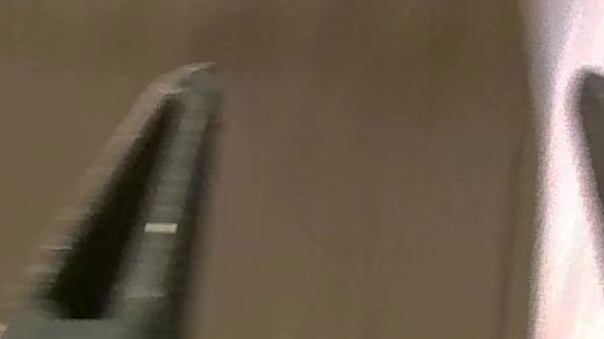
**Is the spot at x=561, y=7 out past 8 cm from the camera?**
yes

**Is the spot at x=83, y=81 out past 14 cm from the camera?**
yes

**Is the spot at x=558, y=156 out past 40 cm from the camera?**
no

